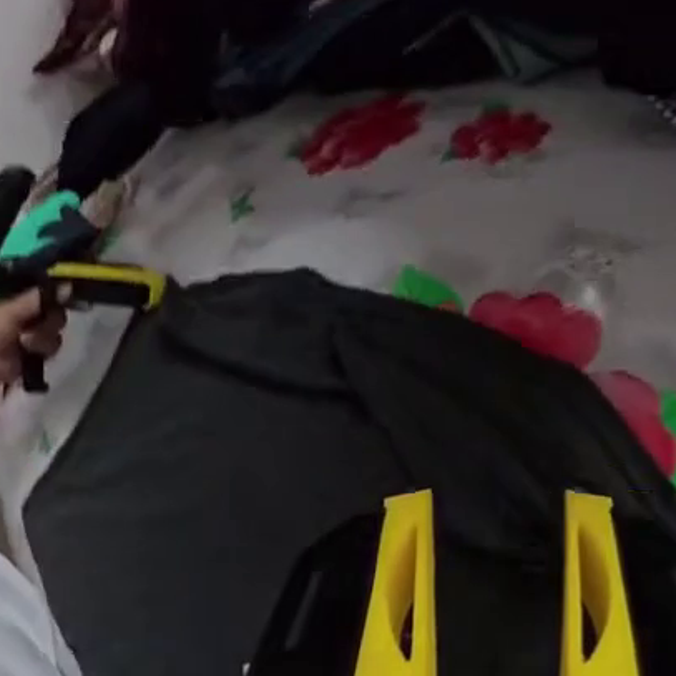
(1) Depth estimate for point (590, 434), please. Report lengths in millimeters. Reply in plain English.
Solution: From the lens, point (590, 434) is about 174 mm away.
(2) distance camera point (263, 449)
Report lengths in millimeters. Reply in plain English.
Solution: In camera coordinates, point (263, 449) has a depth of 270 mm.
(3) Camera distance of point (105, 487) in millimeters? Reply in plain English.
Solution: Point (105, 487) is at a depth of 347 mm.
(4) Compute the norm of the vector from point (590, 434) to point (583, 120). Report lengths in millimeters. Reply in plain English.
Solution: A straight line from point (590, 434) to point (583, 120) would be 265 mm long.
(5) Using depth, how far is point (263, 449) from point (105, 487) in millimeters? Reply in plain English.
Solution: The segment joining point (263, 449) and point (105, 487) has a length of 169 mm.
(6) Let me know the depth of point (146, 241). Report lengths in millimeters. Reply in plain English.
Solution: Point (146, 241) sits 573 mm from the camera.
